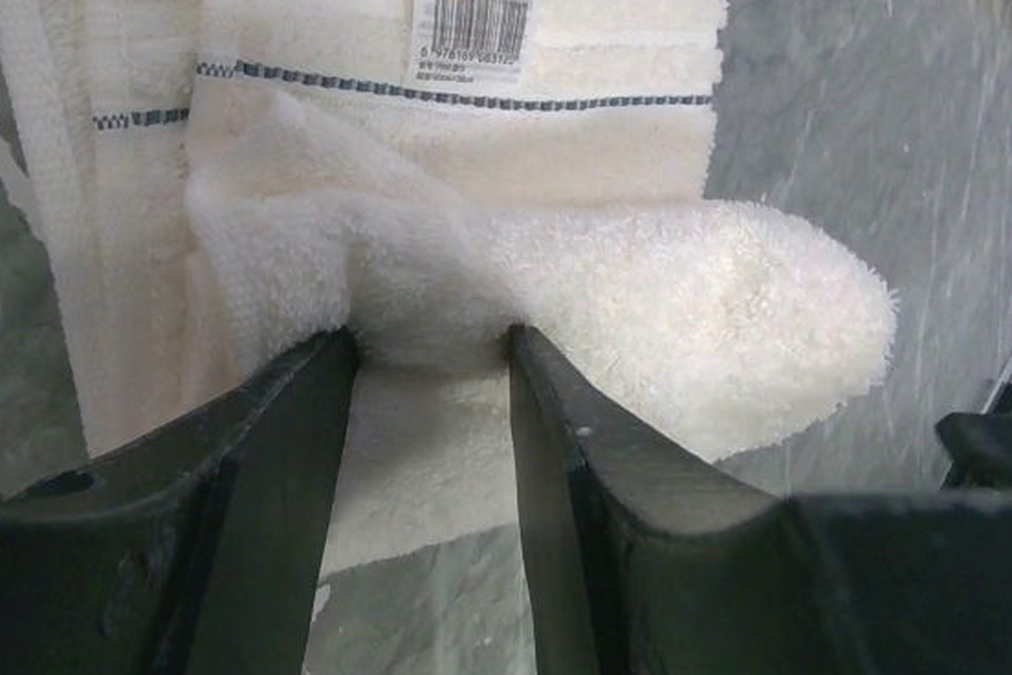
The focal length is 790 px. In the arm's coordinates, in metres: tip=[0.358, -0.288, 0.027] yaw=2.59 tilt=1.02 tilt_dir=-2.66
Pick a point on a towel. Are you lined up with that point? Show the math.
Towel: pixel (420, 208)
Going straight down, the gripper lands at: (422, 338)
Gap right in the picture ≈ -0.002 m
Gap up in the picture ≈ 0.025 m
Picture right, in the arm's axes = (cos(yaw), sin(yaw)) = (cos(2.59), sin(2.59)) = (-0.852, 0.524)
Picture up, in the arm's axes = (-sin(yaw), cos(yaw)) = (-0.524, -0.852)
Move = gap right × picture right + gap up × picture up = -0.002 × (-0.852, 0.524) + 0.025 × (-0.524, -0.852) = (-0.011, -0.022) m
Goal = tip + move = (0.358, -0.288) + (-0.011, -0.022) = (0.347, -0.310) m
Distance to move = √((-0.011)² + (-0.022)²) = 0.025 m
Lined up (within 0.02 m)? 0.025 ≥ 0.02, so no
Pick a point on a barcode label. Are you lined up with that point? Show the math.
Barcode label: pixel (481, 21)
Going straight down, the gripper lands at: (422, 338)
Gap right in the picture ≈ 0.026 m
Gap up in the picture ≈ 0.064 m
Picture right, in the arm's axes = (cos(yaw), sin(yaw)) = (cos(2.59), sin(2.59)) = (-0.852, 0.524)
Picture up, in the arm's axes = (-sin(yaw), cos(yaw)) = (-0.524, -0.852)
Move = gap right × picture right + gap up × picture up = 0.026 × (-0.852, 0.524) + 0.064 × (-0.524, -0.852) = (-0.056, -0.041) m
Goal = tip + move = (0.358, -0.288) + (-0.056, -0.041) = (0.302, -0.329) m
Distance to move = √((-0.056)² + (-0.041)²) = 0.069 m
Lined up (within 0.02 m)? 0.069 ≥ 0.02, so no
